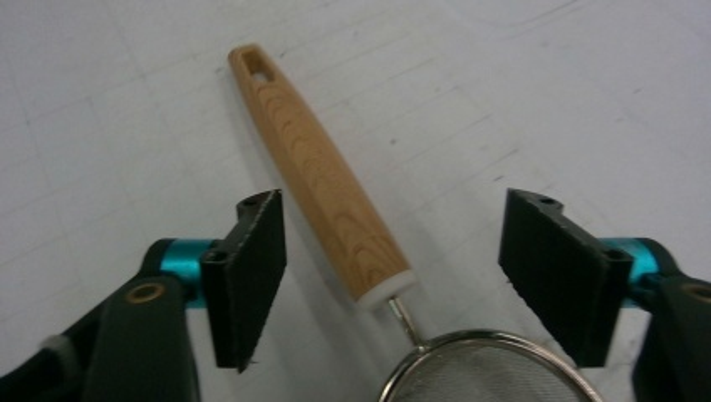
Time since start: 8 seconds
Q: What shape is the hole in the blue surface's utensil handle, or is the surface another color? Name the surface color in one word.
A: White
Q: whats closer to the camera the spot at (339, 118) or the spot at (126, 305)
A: the spot at (126, 305)
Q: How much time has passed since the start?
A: 8 seconds
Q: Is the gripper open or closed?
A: The gripper is open.
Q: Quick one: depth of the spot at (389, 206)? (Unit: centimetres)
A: 13.7 cm
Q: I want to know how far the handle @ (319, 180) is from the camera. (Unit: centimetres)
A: 11.8 cm
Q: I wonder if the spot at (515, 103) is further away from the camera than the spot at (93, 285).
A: yes
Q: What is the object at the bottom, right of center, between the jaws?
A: It is the round mesh end of a strainer.
